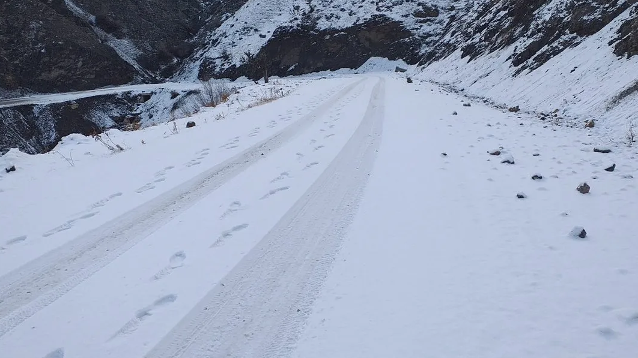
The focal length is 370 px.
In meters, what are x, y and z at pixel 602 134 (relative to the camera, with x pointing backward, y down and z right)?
(-6.66, -0.84, 5.34)

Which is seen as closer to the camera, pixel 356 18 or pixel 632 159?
pixel 632 159

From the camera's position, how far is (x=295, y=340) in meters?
2.44

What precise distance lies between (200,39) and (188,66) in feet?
28.8

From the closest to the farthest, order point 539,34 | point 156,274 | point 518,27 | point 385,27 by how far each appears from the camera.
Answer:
point 156,274 → point 539,34 → point 518,27 → point 385,27

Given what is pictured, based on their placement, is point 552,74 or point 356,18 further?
point 356,18

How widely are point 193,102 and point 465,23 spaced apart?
27.0 meters

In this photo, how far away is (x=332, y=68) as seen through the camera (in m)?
50.3

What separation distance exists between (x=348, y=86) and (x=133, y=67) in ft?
154

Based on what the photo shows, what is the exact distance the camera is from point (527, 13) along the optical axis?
1884 cm

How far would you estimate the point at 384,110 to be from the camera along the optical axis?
10734mm

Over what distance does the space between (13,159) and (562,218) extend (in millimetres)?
8778

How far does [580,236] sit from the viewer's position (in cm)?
328

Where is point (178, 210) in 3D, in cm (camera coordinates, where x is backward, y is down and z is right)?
(-467, 40, -176)

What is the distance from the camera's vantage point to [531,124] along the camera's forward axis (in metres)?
8.31

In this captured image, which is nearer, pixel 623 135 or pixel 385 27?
pixel 623 135

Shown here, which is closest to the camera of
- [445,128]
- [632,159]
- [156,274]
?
[156,274]

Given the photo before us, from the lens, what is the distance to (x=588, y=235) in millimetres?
3305

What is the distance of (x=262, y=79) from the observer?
49579 millimetres

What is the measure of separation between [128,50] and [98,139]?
186 ft

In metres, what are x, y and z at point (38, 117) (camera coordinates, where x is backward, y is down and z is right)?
(-36.38, -5.92, -26.96)

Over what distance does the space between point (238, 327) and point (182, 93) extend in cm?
4309

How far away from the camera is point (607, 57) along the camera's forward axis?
1009cm
